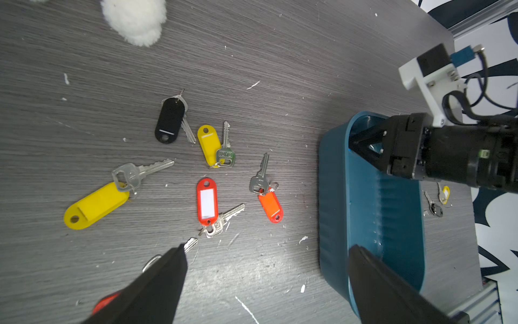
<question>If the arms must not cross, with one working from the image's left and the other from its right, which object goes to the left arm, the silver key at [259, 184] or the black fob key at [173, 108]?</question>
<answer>the black fob key</answer>
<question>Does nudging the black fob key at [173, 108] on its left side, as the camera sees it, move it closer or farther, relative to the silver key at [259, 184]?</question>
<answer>closer</answer>
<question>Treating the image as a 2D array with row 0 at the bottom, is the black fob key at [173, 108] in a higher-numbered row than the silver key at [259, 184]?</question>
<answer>yes</answer>
